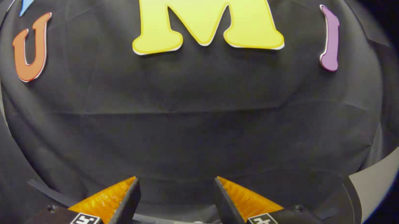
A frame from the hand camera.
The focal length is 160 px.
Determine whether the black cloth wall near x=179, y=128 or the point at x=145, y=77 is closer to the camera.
point at x=145, y=77
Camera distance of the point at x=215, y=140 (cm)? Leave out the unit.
40.1
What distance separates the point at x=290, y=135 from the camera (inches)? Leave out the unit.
16.0
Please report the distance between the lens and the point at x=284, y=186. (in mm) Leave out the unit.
428
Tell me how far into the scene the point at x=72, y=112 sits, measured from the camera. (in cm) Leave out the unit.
36.1
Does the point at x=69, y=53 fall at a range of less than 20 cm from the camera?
No
